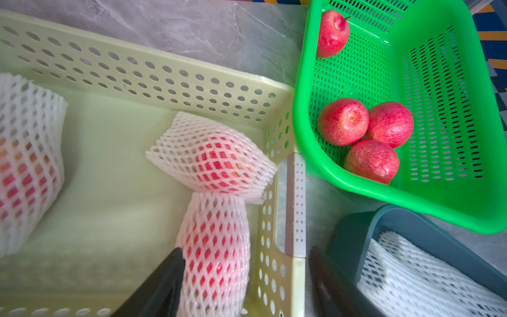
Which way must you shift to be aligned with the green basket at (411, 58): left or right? right
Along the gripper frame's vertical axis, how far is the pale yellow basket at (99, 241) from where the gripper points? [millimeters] down by 61 mm
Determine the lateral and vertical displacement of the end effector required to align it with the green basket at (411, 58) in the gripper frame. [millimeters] right by 306 mm / up by 90 mm
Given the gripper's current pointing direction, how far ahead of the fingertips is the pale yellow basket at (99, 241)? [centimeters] roughly 6 cm
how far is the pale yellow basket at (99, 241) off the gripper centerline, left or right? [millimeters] left by 145 mm
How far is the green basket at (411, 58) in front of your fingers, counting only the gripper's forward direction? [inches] roughly 12 in
